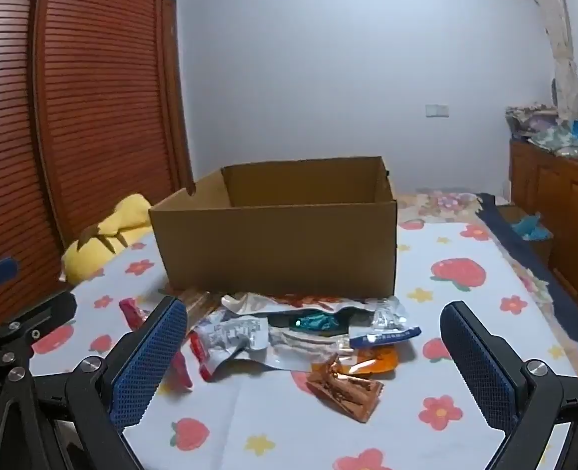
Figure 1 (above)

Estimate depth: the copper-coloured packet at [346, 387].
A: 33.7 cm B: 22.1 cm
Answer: B
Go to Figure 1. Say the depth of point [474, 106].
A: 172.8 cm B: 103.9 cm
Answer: A
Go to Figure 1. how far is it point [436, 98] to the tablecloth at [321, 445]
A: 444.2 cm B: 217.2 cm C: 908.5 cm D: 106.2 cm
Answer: B
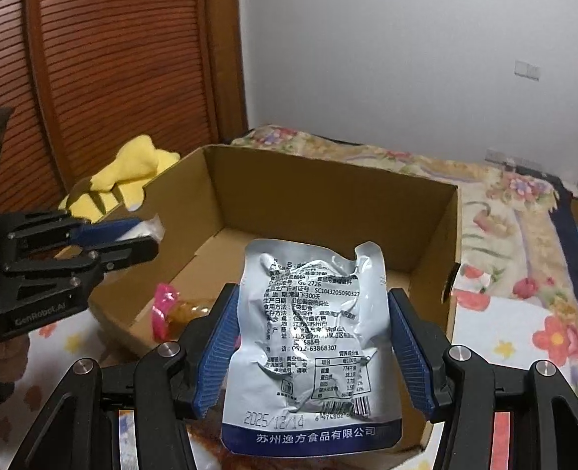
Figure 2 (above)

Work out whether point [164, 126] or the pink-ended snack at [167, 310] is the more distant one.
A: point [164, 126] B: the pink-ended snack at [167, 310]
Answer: A
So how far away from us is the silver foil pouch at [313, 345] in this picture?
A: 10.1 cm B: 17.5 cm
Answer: A
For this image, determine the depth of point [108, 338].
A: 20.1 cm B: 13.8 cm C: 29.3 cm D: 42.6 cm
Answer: C
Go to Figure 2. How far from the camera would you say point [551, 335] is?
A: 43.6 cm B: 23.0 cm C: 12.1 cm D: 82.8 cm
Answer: B
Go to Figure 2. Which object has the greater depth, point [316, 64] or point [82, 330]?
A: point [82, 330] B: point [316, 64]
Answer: B
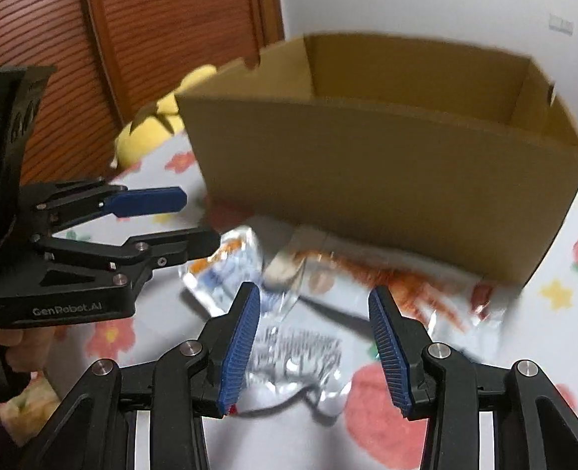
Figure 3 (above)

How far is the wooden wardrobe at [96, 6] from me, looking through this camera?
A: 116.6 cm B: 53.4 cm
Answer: B
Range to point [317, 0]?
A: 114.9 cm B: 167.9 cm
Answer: B
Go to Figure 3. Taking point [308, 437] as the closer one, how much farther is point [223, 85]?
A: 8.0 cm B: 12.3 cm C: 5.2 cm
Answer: B
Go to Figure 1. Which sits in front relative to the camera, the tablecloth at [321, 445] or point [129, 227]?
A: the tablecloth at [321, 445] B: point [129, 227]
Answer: A
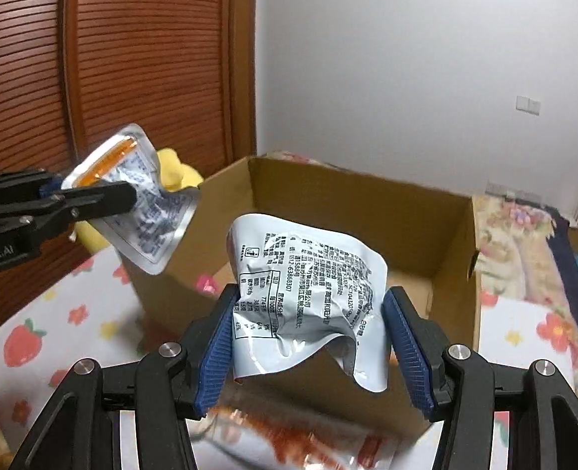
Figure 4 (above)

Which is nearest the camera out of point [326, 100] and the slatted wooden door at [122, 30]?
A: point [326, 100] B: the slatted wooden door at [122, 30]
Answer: B
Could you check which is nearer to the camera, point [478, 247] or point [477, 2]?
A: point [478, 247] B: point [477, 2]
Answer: A
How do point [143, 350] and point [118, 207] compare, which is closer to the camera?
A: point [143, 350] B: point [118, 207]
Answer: B
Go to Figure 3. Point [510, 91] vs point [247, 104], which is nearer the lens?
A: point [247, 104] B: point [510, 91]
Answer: A
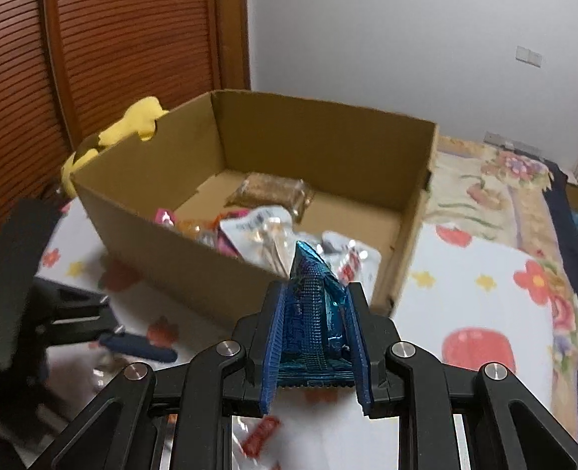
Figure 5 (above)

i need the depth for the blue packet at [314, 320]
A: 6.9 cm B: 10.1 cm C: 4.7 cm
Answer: B
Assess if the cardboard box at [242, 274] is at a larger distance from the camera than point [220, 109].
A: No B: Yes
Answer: A
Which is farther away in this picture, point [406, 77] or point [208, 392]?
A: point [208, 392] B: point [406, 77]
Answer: B
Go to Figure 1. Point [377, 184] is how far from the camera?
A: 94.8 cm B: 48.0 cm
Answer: B
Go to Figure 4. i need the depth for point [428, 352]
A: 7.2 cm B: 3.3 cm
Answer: A
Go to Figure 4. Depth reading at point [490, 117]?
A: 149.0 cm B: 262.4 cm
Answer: A
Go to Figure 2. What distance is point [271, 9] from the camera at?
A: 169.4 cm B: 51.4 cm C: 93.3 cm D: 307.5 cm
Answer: A
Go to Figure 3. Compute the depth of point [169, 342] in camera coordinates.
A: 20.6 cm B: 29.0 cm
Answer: A
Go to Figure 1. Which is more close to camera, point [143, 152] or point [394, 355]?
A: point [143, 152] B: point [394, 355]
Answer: B
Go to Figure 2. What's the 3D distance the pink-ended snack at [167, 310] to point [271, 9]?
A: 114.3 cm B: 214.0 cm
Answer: B
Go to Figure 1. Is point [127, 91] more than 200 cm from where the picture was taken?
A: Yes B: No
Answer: B
